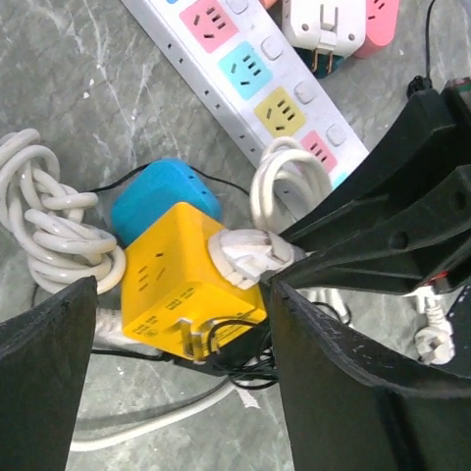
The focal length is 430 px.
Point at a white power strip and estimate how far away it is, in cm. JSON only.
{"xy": [221, 41], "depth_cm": 30.5}
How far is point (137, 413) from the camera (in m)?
0.296
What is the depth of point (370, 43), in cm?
35.9
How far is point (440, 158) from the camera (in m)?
0.185
